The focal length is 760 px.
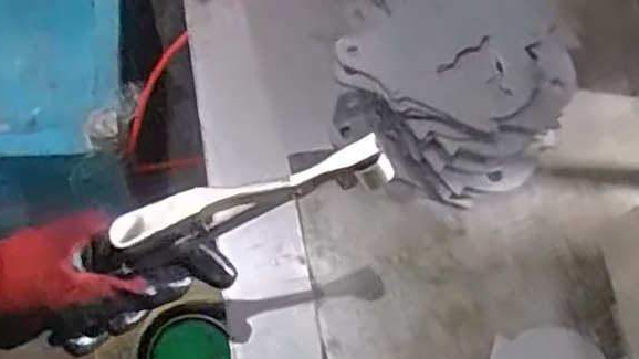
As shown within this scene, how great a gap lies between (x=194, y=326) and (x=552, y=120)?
304 millimetres

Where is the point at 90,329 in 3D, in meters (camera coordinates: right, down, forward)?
(-0.135, 0.088, 0.435)

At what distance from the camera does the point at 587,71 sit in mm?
722

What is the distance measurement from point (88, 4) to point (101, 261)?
1262 millimetres

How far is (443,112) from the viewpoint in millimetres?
547

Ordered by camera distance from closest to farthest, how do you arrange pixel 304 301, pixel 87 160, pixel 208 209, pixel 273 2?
pixel 208 209 < pixel 304 301 < pixel 273 2 < pixel 87 160

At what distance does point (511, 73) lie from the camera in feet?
1.875

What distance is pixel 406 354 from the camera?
54.2cm

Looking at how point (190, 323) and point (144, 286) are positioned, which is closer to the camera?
point (144, 286)

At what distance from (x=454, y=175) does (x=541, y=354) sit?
0.139 metres

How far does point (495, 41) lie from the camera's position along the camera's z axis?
1.905ft

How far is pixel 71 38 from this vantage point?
163.3cm

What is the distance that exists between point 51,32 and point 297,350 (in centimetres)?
133.6

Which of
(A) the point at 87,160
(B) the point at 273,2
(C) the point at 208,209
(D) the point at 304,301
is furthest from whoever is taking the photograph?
(A) the point at 87,160

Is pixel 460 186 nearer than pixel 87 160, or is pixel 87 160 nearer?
pixel 460 186

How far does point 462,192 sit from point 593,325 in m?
0.131

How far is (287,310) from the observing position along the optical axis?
0.544m

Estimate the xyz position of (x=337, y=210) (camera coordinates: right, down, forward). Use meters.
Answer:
(0.012, 0.023, 0.571)

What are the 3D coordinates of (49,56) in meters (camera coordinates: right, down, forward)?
(-0.612, -0.277, 1.687)

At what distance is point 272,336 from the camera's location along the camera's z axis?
535 mm

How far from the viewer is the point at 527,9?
599mm

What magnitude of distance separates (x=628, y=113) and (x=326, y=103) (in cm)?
24.9

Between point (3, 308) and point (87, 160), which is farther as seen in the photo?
point (87, 160)
